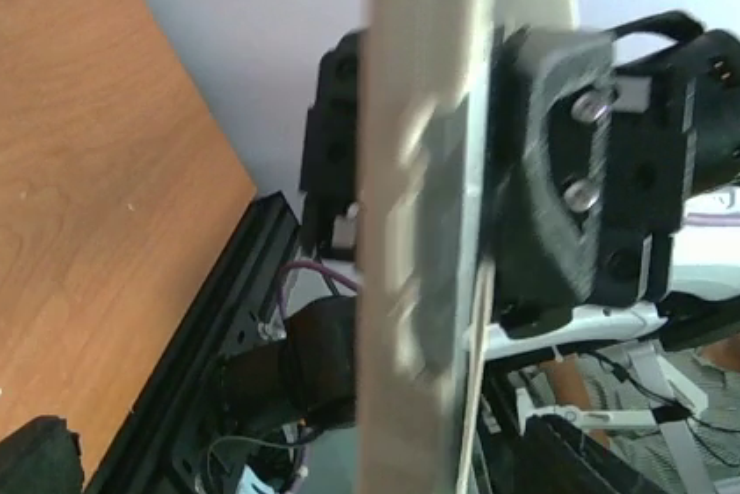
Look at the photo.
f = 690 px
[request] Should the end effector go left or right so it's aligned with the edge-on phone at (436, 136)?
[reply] Horizontally, the edge-on phone at (436, 136) is offset from the gripper to the right.
